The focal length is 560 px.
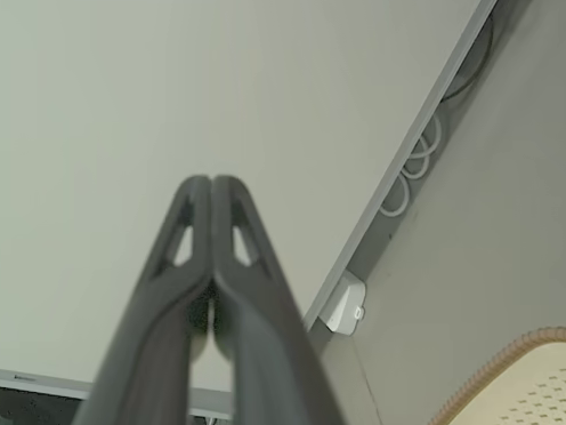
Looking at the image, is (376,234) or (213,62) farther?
(376,234)

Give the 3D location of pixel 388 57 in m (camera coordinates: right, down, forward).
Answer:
(0.132, -0.197, 0.715)

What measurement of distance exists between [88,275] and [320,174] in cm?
37.1

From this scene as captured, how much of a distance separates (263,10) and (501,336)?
0.466 m

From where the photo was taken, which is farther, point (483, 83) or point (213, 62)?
point (483, 83)

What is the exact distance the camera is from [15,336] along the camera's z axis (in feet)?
2.788

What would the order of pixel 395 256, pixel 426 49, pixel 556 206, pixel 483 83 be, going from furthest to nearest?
pixel 395 256, pixel 483 83, pixel 426 49, pixel 556 206

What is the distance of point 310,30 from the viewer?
0.669 meters

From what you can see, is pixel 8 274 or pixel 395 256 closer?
pixel 8 274

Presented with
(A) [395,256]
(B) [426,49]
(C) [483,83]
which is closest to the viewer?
(B) [426,49]

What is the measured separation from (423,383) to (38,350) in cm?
58.4

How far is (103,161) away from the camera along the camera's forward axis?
0.710 meters

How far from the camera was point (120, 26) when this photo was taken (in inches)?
24.17

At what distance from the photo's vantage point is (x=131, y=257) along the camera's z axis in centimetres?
80.7

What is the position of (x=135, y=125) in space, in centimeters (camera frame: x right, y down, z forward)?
(-18.8, -11.1, 68.9)

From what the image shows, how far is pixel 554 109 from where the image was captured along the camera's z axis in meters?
0.674

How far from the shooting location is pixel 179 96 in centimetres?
68.0

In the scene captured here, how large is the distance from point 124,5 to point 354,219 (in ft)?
1.487

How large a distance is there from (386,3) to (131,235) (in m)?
0.459

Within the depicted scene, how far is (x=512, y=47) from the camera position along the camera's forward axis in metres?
0.755

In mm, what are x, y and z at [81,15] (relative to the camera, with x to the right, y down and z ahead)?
(-228, -223, 596)

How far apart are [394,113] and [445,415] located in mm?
397

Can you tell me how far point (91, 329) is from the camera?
2.868ft
